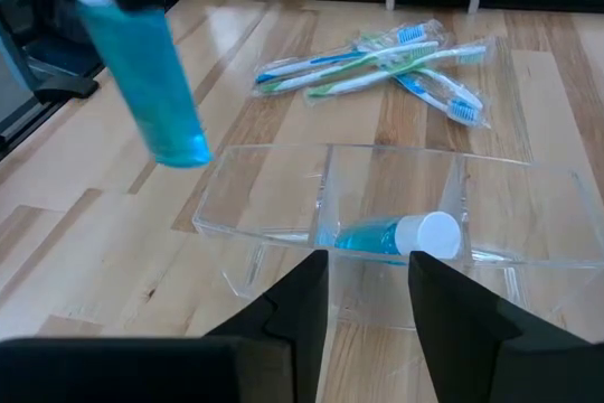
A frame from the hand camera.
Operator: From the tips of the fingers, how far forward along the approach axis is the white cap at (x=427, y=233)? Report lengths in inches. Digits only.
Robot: 1.5
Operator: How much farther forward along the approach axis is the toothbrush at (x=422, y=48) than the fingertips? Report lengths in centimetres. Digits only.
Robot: 29.9
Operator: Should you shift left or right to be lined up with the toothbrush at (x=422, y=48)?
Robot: right
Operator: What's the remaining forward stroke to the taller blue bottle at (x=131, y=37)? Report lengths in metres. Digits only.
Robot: 0.040
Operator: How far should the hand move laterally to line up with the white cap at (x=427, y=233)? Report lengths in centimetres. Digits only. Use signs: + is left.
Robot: -2.7
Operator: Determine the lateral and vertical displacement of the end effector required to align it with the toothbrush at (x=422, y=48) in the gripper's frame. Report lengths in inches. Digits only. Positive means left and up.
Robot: (-3.0, 2.9)
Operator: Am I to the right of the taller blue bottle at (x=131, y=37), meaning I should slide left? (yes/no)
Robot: yes
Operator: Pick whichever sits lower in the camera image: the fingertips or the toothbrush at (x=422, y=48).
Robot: the fingertips
